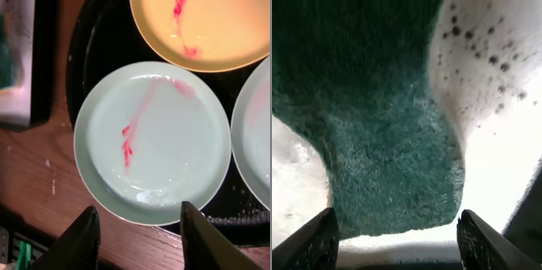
fingertips to the green sponge @ (352, 113), forward component along the approach axis only?
A. 0.067 meters
B. 0.019 meters
C. 0.044 meters
D. 0.029 meters
B
If I want the jaws centered on the green sponge @ (352, 113) vertically in the wrist view, how far up or down do I go?
A. 0.038 meters down
B. 0.038 meters up
B
Give the lateral move that would center the gripper on the green sponge @ (352, 113).
0.017 meters to the left
